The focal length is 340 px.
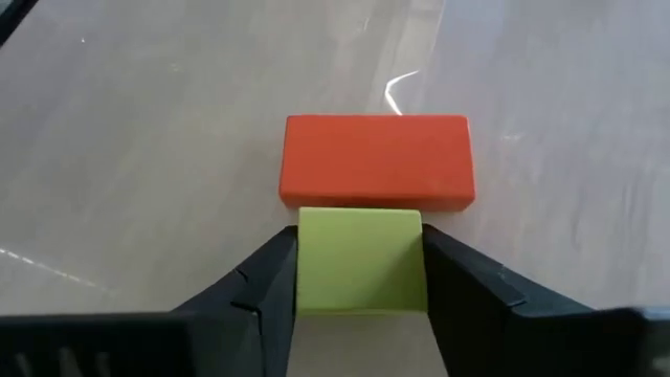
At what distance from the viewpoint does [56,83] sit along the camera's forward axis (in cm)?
14.1

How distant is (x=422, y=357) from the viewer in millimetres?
97

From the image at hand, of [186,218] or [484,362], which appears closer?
[484,362]

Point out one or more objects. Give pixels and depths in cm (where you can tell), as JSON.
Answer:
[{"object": "light green block", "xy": [361, 263], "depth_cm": 9.3}, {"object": "red bar", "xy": [378, 160]}]

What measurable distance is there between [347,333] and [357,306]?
0.017 m

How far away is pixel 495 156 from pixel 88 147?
5.79 inches

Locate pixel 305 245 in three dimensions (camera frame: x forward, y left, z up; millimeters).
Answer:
(94, 7, -16)

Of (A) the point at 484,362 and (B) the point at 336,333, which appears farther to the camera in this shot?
(B) the point at 336,333

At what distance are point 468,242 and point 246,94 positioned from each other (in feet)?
0.311

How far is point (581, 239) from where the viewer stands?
0.328ft

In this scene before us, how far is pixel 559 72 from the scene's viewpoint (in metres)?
0.120

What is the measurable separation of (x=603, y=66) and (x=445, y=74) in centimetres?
5.5

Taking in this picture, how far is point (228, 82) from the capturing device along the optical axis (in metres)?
0.133

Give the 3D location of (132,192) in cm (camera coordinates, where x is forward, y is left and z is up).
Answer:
(12.0, 7.1, -0.2)

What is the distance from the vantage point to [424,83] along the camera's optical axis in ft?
0.410

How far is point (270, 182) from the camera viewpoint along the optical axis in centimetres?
11.7

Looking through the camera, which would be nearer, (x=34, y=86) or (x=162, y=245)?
(x=162, y=245)

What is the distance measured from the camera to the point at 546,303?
62mm
